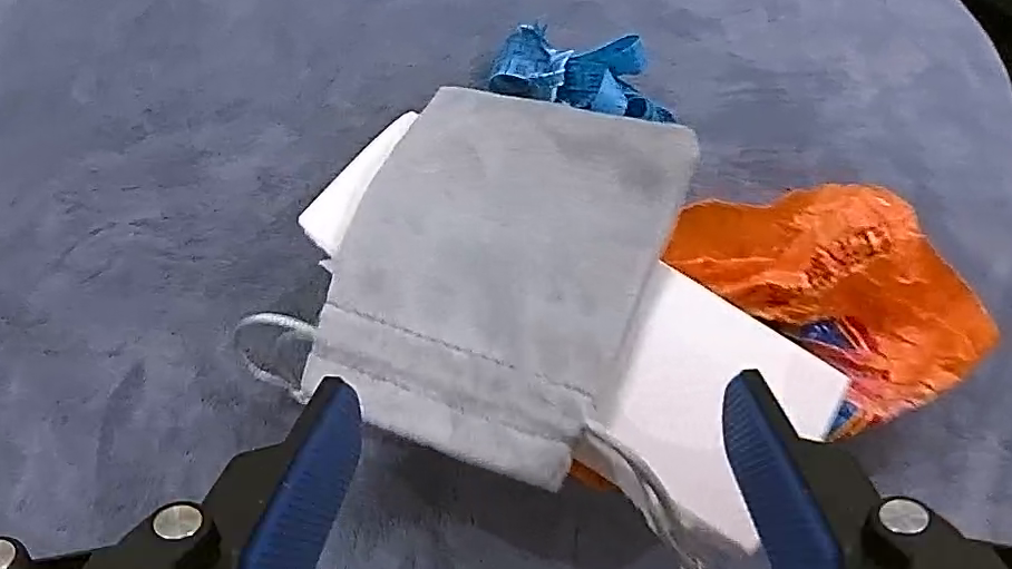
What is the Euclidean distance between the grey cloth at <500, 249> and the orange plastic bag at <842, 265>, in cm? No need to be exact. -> 11
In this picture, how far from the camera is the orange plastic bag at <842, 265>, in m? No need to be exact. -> 0.20
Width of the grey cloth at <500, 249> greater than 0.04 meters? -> Yes
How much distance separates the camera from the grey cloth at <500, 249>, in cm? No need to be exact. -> 16
